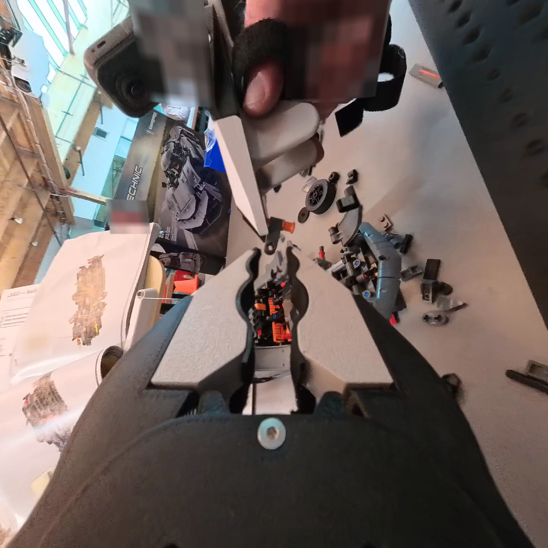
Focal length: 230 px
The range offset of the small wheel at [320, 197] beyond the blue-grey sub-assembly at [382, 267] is 0.117 metres.
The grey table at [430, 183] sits 0.189 metres from the camera.
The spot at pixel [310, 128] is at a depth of 0.131 metres.
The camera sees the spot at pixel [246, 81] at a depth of 0.121 metres.
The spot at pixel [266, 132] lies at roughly 0.132 metres from the camera.
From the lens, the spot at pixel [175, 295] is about 2.007 metres away.
